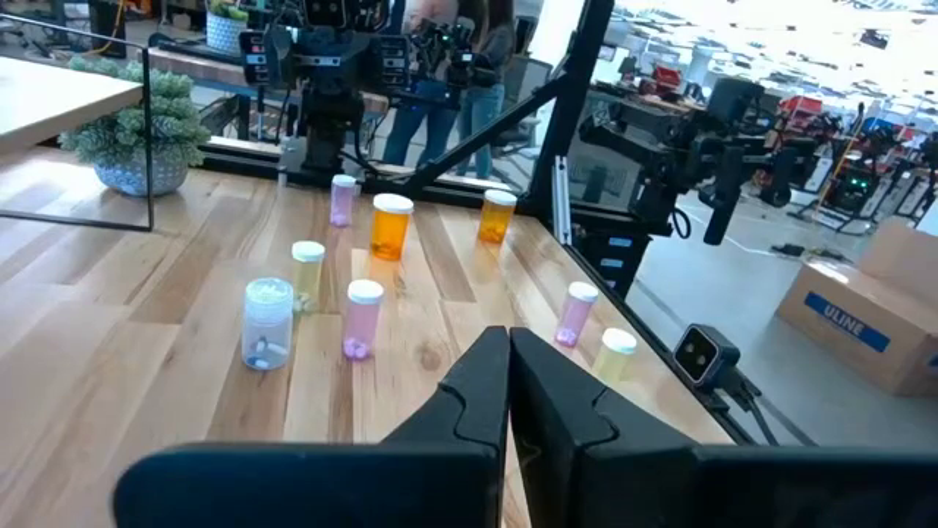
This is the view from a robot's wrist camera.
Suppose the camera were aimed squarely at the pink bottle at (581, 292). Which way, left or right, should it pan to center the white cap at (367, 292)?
Left
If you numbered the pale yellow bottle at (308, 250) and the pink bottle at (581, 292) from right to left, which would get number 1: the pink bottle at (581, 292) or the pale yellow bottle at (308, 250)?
The pink bottle
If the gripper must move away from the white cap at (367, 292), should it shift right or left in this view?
Right
